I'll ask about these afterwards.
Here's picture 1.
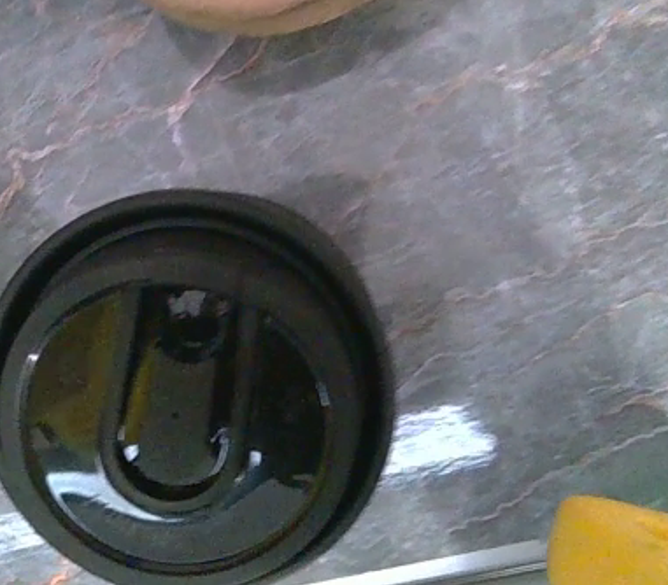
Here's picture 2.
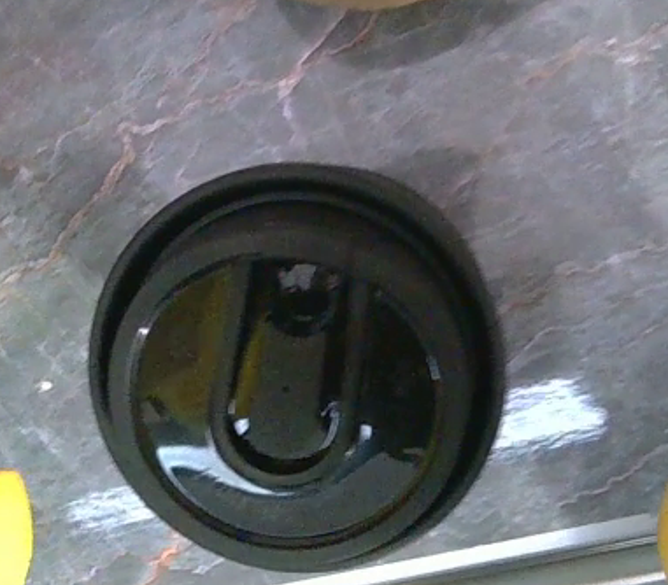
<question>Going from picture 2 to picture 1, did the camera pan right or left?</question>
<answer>Right.</answer>
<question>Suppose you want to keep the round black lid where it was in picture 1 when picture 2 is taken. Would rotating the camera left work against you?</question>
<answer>Yes.</answer>
